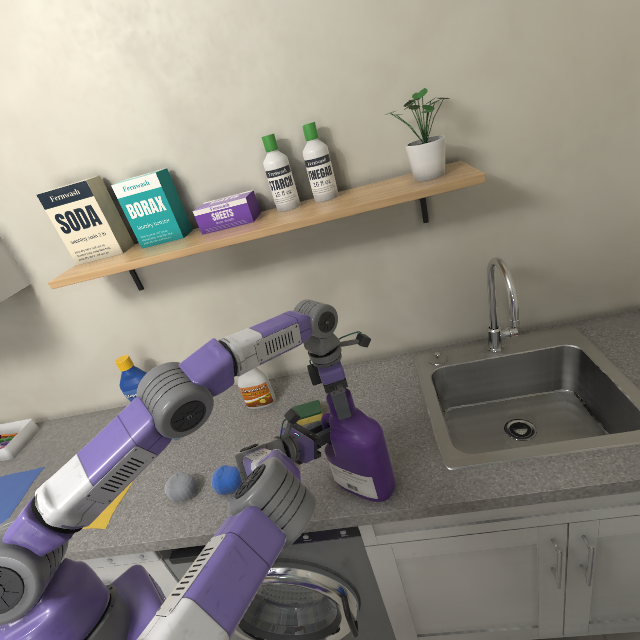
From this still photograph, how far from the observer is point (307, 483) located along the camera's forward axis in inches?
42.37

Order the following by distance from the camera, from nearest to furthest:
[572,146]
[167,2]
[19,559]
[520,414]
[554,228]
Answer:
[19,559], [167,2], [572,146], [554,228], [520,414]

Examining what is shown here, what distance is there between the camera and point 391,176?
46.34 inches

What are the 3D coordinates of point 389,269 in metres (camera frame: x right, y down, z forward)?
(0.225, -0.164, 1.316)

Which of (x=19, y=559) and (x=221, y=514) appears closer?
(x=19, y=559)

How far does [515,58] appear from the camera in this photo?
3.370 ft

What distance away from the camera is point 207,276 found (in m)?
1.355

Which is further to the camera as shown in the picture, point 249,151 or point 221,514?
point 249,151

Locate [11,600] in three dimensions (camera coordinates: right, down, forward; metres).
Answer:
(-0.422, 0.383, 0.555)

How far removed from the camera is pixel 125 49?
1.053m

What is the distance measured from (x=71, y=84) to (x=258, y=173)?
0.541m

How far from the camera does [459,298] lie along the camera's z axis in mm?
1356

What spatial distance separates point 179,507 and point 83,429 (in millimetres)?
708

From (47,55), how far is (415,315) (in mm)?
1288

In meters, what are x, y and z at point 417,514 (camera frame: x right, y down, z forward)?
(0.227, 0.454, 0.947)

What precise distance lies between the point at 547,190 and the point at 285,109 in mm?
783

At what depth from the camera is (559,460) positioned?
94.7 centimetres

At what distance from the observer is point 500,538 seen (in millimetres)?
1040

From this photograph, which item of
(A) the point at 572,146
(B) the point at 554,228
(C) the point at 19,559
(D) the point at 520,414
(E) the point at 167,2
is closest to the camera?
(C) the point at 19,559

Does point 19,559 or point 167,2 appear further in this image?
point 167,2

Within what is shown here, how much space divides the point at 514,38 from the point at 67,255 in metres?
1.442

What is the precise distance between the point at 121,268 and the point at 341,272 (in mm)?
652

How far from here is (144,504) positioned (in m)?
1.159
